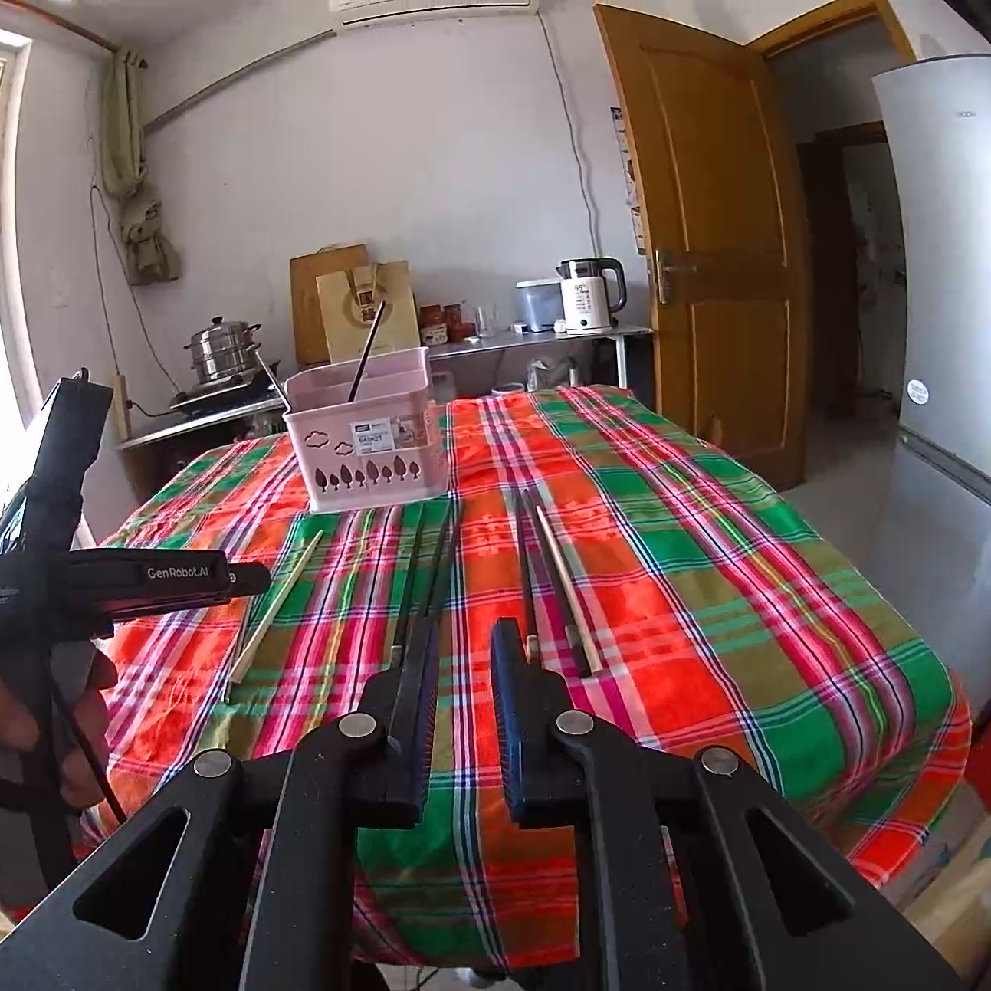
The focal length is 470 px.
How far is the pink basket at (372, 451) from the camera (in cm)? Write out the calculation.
Actual size: about 14.6 cm
Opposite edges: (292, 445), (437, 420)
Apparent size = sqrt((437 - 292)^2 + (445 - 420)^2) = 147 px
Distance = focal length * actual size / apparent size = 470 * 14.6 / 147 = 46.7 cm
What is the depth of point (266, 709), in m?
0.24
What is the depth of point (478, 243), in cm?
158.5
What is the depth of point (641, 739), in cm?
19.0
